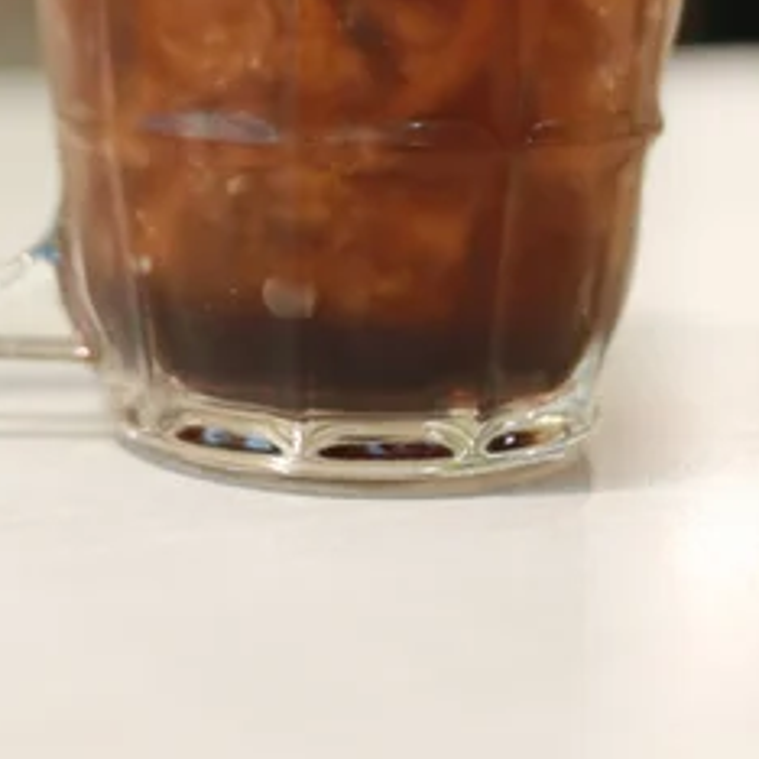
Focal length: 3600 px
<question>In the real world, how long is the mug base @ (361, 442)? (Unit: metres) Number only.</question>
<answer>0.054</answer>
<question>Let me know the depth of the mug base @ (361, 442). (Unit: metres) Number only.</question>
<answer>0.423</answer>
